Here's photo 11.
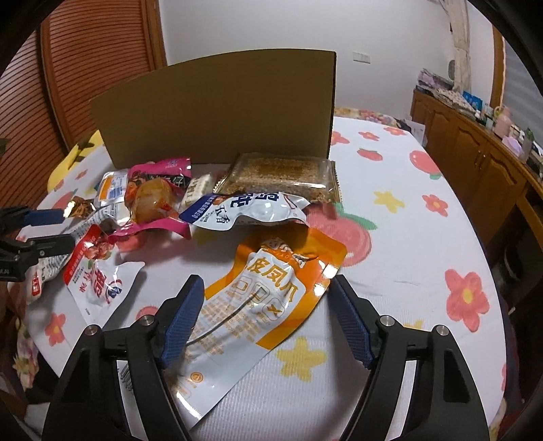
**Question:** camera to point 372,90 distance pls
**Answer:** The photo places point 372,90 at a depth of 1537 mm.

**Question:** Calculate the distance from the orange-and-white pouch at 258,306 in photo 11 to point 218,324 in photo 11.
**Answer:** The orange-and-white pouch at 258,306 in photo 11 and point 218,324 in photo 11 are 25 mm apart.

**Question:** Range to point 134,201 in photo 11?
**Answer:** As far as I can tell, point 134,201 in photo 11 is 144 mm from the camera.

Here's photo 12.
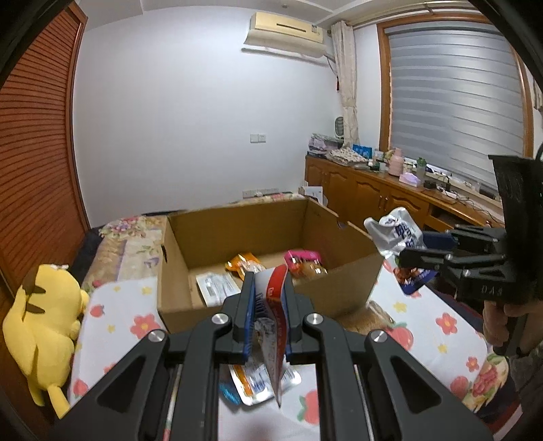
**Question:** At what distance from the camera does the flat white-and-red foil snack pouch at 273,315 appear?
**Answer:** The distance from the camera to the flat white-and-red foil snack pouch at 273,315 comes out to 93 mm.

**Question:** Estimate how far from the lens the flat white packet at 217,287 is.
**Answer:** The camera sees the flat white packet at 217,287 at a depth of 345 mm.

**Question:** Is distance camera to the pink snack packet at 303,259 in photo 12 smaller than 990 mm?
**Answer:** yes

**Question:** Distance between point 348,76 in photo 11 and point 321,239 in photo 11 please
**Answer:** As the crow flies, point 348,76 in photo 11 to point 321,239 in photo 11 is 2108 mm.

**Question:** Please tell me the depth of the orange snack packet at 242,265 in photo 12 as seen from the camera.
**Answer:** Seen from the camera, the orange snack packet at 242,265 in photo 12 lies at a depth of 404 mm.

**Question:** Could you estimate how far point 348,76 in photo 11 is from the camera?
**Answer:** Point 348,76 in photo 11 has a depth from the camera of 1499 mm.

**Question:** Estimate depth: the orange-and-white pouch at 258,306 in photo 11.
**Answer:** Seen from the camera, the orange-and-white pouch at 258,306 in photo 11 lies at a depth of 103 mm.

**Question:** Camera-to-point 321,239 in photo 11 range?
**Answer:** Looking through the camera, point 321,239 in photo 11 is about 135 mm away.

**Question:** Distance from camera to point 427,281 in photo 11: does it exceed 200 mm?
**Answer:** no

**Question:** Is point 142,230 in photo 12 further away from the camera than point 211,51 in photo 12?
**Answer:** no

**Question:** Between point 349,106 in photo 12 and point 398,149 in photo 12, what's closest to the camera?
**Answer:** Between point 349,106 in photo 12 and point 398,149 in photo 12, the lens is nearest to point 398,149 in photo 12.

